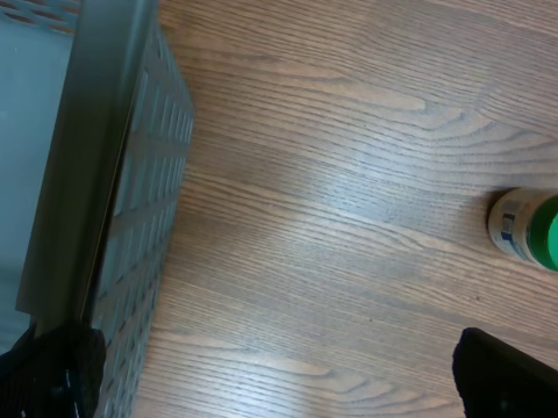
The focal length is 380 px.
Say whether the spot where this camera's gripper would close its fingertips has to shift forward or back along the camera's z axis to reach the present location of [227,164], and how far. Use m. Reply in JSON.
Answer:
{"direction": "forward", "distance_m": 0.270}

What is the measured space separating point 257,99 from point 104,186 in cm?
27.6

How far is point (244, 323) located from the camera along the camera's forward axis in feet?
1.262

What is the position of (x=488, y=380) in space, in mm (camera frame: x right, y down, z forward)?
(45, 37, 81)

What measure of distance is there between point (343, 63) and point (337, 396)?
33.7 cm

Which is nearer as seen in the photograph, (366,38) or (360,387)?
(366,38)

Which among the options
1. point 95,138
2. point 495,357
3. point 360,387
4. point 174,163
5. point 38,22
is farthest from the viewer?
point 360,387

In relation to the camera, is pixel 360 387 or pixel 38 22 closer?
pixel 38 22

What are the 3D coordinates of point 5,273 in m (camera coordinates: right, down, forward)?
(-0.273, 0.064, 0.370)

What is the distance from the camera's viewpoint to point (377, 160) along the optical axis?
1.203 feet

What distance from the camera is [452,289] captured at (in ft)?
1.256

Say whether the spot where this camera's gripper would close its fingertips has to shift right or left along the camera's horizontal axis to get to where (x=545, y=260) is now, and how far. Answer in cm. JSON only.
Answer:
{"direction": "right", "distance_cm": 21.4}

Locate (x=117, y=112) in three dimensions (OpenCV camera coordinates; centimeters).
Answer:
(-4.3, -2.6, 10.0)

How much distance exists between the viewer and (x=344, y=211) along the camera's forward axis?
37.2 cm

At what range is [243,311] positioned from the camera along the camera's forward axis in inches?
15.09

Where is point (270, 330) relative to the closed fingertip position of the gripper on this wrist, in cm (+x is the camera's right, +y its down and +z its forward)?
(-0.7, 9.0, 29.1)

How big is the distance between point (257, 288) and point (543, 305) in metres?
0.294

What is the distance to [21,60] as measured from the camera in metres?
0.348

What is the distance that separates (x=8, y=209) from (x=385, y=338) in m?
0.397

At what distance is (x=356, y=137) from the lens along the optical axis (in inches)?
14.32

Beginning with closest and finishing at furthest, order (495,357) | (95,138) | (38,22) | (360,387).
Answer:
(495,357), (95,138), (38,22), (360,387)

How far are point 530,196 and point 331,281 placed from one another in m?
0.192

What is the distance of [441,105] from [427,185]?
0.077 metres

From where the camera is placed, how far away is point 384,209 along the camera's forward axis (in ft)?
1.221

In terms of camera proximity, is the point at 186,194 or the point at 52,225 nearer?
the point at 52,225

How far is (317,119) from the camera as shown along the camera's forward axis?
0.361 metres

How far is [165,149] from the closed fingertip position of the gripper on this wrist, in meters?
0.159
